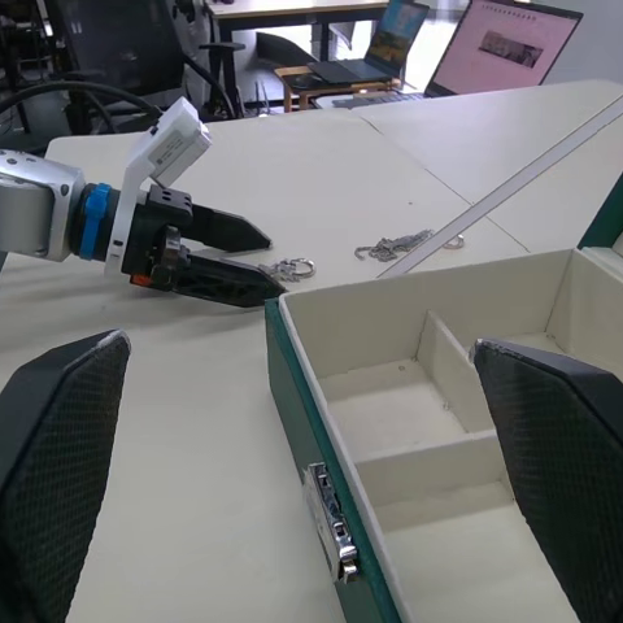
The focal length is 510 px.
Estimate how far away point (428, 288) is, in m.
0.263
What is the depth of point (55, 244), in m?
0.319
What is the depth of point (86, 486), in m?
0.077
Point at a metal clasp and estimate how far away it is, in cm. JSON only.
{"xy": [332, 528], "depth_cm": 15.5}
